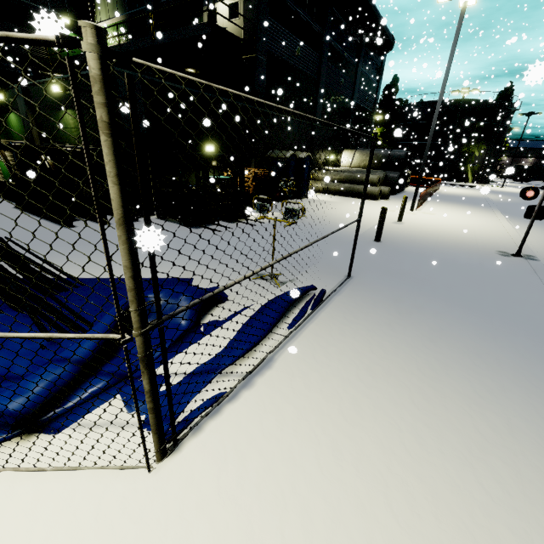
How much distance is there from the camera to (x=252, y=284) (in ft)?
20.2

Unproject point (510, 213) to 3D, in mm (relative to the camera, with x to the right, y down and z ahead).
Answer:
(16641, -4064, 18984)

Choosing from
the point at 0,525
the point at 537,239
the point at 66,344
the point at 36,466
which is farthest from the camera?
the point at 537,239

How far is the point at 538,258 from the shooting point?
862 cm

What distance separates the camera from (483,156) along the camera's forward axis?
45031mm

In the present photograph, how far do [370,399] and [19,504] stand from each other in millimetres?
3289

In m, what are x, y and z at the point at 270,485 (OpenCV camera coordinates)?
(-0.01, 1.81, 2.30)

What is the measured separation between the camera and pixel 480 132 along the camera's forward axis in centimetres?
4322

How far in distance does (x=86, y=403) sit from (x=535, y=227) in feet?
68.1

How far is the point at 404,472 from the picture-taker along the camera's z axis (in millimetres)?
2461

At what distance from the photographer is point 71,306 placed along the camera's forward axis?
15.8 ft

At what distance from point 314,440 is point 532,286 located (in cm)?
717

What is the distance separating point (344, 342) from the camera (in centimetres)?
416

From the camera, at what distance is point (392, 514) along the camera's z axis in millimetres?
2158

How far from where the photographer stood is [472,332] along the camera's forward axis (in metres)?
4.59

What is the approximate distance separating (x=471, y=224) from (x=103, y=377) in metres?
15.8

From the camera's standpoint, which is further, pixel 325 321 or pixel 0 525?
pixel 325 321

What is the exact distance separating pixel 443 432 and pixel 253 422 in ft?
6.53

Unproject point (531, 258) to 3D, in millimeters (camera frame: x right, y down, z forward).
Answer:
(8167, -414, 8555)

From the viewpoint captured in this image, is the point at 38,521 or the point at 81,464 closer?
the point at 38,521

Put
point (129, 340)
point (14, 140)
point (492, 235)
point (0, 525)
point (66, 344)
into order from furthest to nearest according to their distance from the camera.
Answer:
point (14, 140) → point (492, 235) → point (66, 344) → point (0, 525) → point (129, 340)

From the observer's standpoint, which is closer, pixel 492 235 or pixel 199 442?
pixel 199 442

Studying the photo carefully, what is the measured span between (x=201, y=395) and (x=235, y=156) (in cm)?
1493
